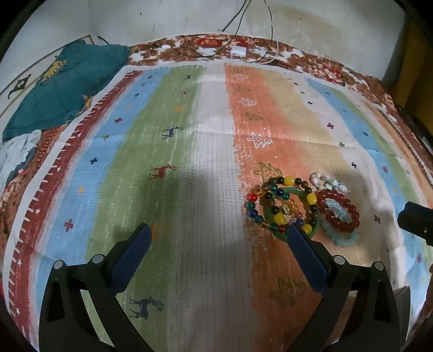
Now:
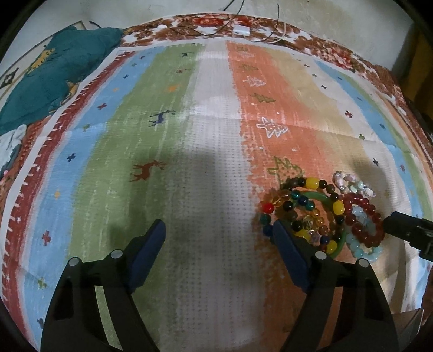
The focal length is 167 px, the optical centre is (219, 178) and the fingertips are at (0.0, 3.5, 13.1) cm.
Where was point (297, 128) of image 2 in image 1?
[280, 140]
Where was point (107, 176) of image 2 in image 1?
[129, 175]
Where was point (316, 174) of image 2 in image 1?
[293, 175]
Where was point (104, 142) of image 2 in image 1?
[125, 149]
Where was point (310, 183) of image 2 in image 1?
[287, 180]
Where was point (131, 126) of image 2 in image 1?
[147, 138]
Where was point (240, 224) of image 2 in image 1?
[232, 209]
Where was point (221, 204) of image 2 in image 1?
[218, 195]
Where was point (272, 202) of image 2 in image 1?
[256, 193]
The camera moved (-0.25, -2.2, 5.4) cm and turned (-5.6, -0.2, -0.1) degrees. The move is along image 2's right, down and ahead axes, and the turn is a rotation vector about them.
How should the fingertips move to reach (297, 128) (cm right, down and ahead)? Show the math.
Match in image 1: (280, 140)
Lens distortion: too large to triangulate
Depth by eye ≈ 20.4 cm
Right of the camera ≈ 10.8 cm
Down from the camera ≈ -6.9 cm
Offset = (right, down, depth) - fingertips = (10.8, -6.9, 20.4) - (0.0, 3.5, 13.1) = (10.8, -10.4, 7.3) cm
Is that point where the fingertips would close? no
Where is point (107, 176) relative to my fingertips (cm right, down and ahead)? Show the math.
Match in image 1: (129, 175)
Lens distortion: too large to triangulate
Depth by eye ≈ 15.0 cm
Right of the camera ≈ -12.0 cm
Down from the camera ≈ -0.3 cm
Offset = (right, down, depth) - fingertips = (-12.0, -0.3, 15.0) - (0.0, 3.5, 13.1) = (-12.0, -3.8, 1.9) cm
Is that point where the fingertips would close? no
